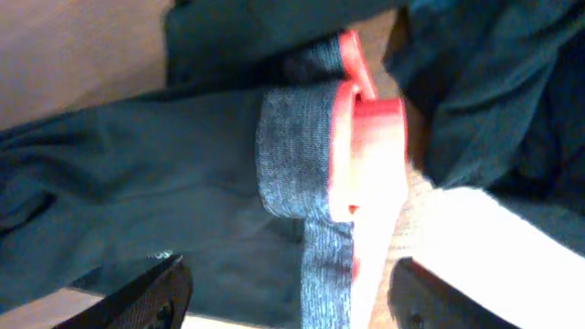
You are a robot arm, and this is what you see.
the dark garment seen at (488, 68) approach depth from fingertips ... 0.081 meters.
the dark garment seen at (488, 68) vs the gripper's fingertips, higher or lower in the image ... Higher.
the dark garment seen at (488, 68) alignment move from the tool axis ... Right 0.098 meters; up 0.054 meters.
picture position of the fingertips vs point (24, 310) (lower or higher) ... Higher.
